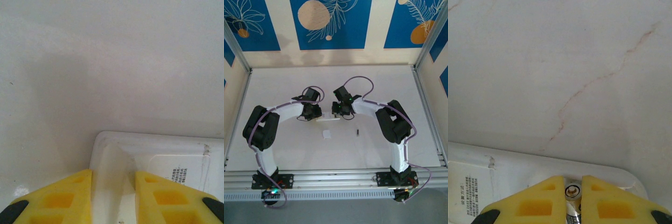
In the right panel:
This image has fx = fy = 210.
Need depth of the battery at <573, 191> from the camera. Answer in cm.
Answer: 9.1 centimeters
